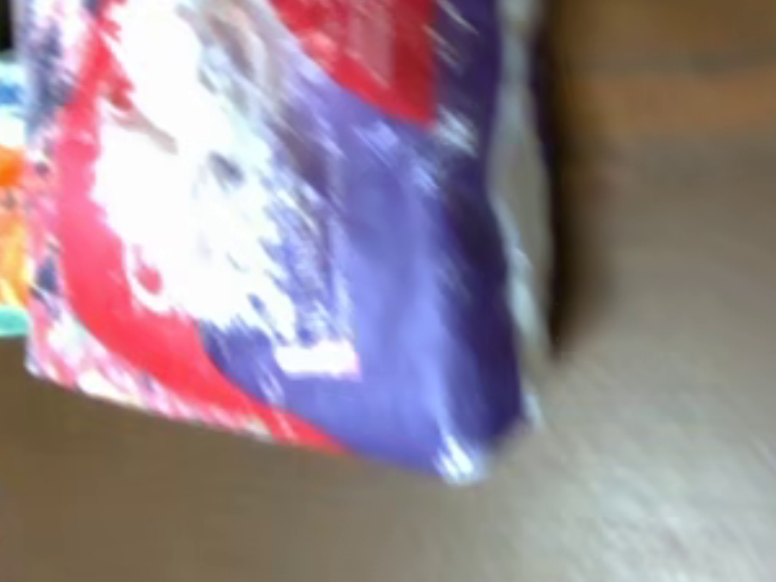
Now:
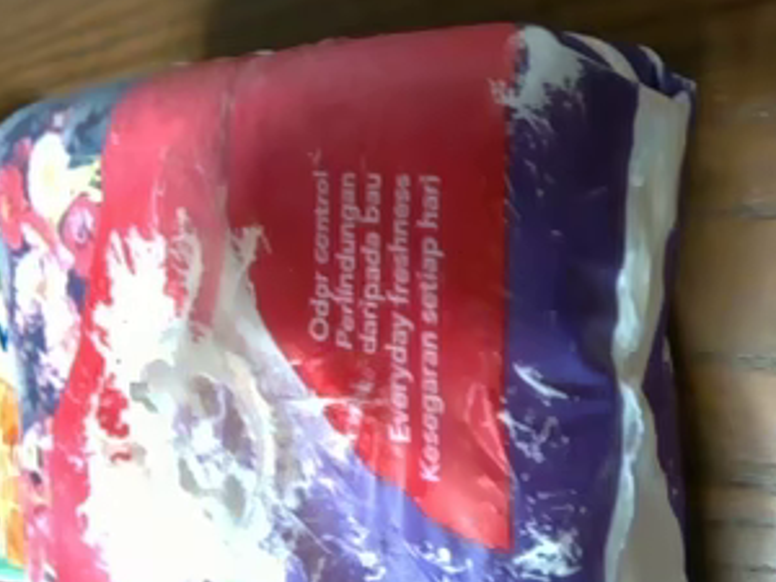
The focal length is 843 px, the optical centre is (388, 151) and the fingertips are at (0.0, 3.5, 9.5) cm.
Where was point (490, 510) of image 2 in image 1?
[420, 98]
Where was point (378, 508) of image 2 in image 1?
[338, 108]
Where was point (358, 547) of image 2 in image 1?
[323, 137]
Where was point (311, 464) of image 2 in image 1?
[290, 82]
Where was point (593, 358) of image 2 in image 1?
[490, 6]
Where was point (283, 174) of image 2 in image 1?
out of view
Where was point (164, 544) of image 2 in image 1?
[161, 190]
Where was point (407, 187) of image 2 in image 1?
out of view
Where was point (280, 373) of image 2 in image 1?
[268, 20]
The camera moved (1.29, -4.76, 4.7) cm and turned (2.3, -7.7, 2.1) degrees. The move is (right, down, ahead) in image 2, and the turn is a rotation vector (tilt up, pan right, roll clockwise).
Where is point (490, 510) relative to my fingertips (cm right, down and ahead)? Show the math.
In image 1: (420, 98)
Lens distortion: small
Corrected for the turn = (420, 98) rotated by (-2.3, 7.7, -2.1) degrees = (533, 128)
Disparity in y = 128 − 510 = -382 px
Pixels from centre = 128 − 151 = -23 px
Depth = (focal length × move down − pixels from centre × move ahead) ÷ disparity = (843 × (-4.76) − (-23) × 4.7) ÷ (-382) = (-4012.68 − (-108.1)) ÷ (-382) = -3904.58 ÷ (-382) = 10.2 cm
Right of the camera = (x − centre x) × depth ÷ focal length = (490 − 388) × 10.2 ÷ 843 = 1.2 cm
Down from the camera = (y − centre y) × depth ÷ focal length = (510 − 151) × 10.2 ÷ 843 = 4.3 cm
Offset = (right, down, depth) − fingertips = (1.2, 4.3, 10.2) − (0.0, 3.5, 9.5) = (1.2, 0.8, 0.7) cm
Between the fingers? maybe
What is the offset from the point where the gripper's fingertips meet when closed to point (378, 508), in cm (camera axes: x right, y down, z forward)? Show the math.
In image 1: (338, 108)
Lens distortion: small
Corrected for the turn = (338, 108) rotated by (-2.3, 7.7, -2.1) degrees = (451, 142)
Disparity in y = 142 − 508 = -366 px
Pixels from centre = 142 − 151 = -9 px
Depth = (focal length × move down − pixels from centre × move ahead) ÷ disparity = (843 × (-4.76) − (-9) × 4.7) ÷ (-366) = (-4012.68 − (-42.3)) ÷ (-366) = -3970.38 ÷ (-366) = 10.8 cm
Right of the camera = (x − centre x) × depth ÷ focal length = (378 − 388) × 10.8 ÷ 843 = -0.1 cm
Down from the camera = (y − centre y) × depth ÷ focal length = (508 − 151) × 10.8 ÷ 843 = 4.6 cm
Offset = (right, down, depth) − fingertips = (-0.1, 4.6, 10.8) − (0.0, 3.5, 9.5) = (-0.1, 1.1, 1.3) cm
Between the fingers? maybe
